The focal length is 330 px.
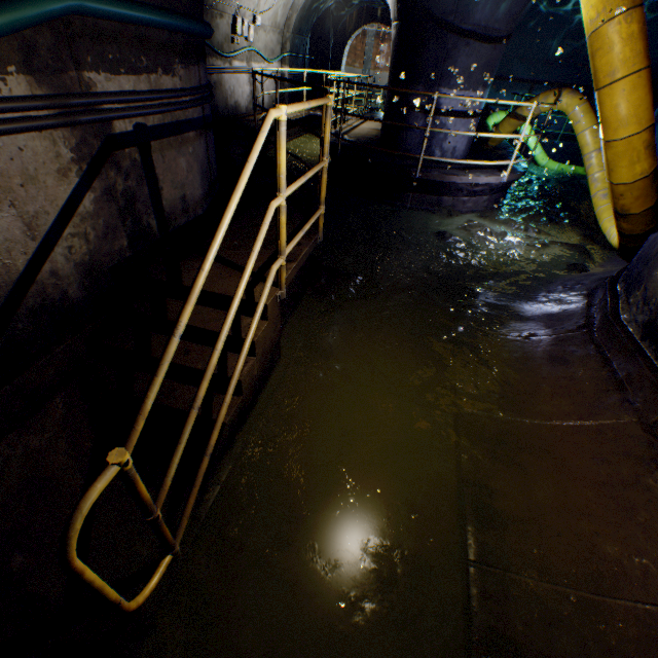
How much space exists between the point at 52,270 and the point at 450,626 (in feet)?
11.1

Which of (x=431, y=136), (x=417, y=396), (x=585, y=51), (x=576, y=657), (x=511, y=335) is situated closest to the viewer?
(x=576, y=657)

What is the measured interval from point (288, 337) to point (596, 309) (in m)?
3.56

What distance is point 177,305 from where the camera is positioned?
105 inches

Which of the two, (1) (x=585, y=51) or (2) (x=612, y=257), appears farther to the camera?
(1) (x=585, y=51)

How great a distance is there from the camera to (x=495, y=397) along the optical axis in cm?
311

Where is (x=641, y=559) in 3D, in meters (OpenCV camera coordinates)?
(1.87, 1.38, 1.97)

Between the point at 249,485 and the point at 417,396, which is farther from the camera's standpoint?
the point at 417,396

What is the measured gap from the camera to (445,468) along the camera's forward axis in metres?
2.66

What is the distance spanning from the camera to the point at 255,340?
244 centimetres

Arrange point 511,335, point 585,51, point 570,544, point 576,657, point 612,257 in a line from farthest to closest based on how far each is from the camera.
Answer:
point 585,51, point 612,257, point 511,335, point 570,544, point 576,657

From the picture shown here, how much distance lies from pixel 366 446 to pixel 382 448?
0.14 m

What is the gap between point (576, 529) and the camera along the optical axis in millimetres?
2178

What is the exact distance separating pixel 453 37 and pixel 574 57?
9.47 m

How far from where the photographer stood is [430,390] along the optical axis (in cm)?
330

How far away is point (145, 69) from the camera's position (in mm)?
2607

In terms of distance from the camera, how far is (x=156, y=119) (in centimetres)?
284

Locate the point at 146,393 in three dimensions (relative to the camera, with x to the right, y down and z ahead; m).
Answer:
(-0.75, 0.26, 1.35)

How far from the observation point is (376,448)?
9.00 feet

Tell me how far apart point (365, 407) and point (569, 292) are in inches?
132

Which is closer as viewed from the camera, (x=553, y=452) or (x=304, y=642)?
(x=304, y=642)

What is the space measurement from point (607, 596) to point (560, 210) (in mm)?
8113

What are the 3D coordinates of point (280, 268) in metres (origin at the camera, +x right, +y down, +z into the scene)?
(-0.38, -0.47, 2.58)
